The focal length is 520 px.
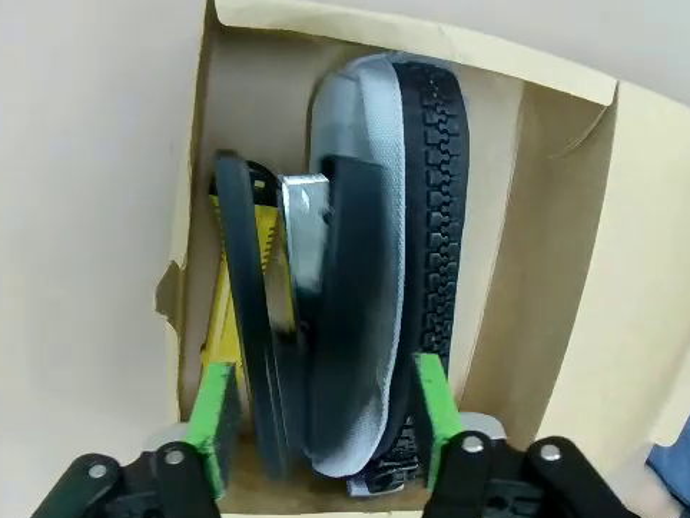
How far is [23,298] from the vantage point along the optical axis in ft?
0.843

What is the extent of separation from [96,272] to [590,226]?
0.256 meters

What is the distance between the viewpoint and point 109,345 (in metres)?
0.275

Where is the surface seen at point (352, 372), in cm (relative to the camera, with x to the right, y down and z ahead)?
(0.4, 4.9, 21.9)

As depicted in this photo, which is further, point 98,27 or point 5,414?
point 5,414

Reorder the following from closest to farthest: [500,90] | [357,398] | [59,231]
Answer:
1. [357,398]
2. [59,231]
3. [500,90]

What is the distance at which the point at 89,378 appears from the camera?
27.7cm

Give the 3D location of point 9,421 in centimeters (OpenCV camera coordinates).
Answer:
(-21.3, 10.8, 27.3)

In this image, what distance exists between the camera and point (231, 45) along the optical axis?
248 mm

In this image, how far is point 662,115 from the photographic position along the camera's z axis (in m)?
0.218

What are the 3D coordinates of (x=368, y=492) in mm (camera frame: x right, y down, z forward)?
(14, 119, 246)

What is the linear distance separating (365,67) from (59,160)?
0.551 feet

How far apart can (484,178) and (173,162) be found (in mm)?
176

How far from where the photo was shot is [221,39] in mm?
245

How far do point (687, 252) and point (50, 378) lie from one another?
38.5 centimetres

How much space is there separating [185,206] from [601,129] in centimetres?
18.9

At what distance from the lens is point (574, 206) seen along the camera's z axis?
0.240m

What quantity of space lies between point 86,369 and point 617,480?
44.8 centimetres

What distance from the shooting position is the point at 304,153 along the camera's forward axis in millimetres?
271

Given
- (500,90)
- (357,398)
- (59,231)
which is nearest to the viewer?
(357,398)

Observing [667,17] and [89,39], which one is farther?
[667,17]

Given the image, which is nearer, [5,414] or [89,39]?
[89,39]

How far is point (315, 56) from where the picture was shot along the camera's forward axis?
0.258m
